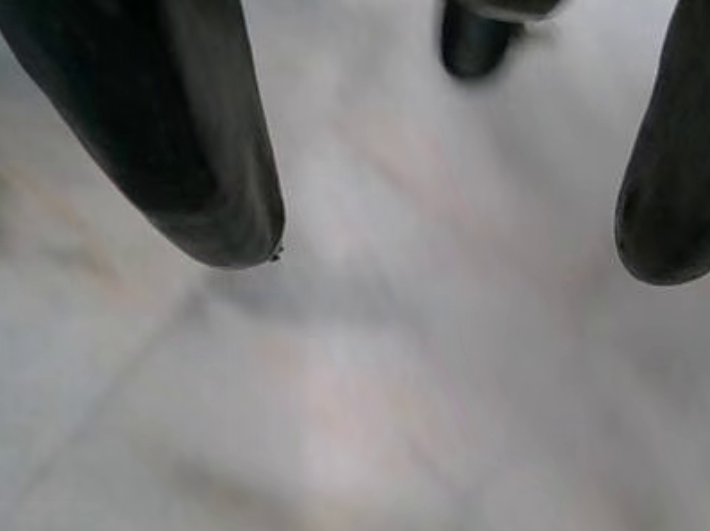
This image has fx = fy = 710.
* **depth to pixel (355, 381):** 63.3 centimeters.
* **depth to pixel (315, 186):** 64.0 centimeters.
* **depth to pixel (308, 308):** 63.8 centimeters.
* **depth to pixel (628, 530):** 60.1 centimeters.
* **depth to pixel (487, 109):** 62.6 centimeters.
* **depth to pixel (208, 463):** 64.7 centimeters.
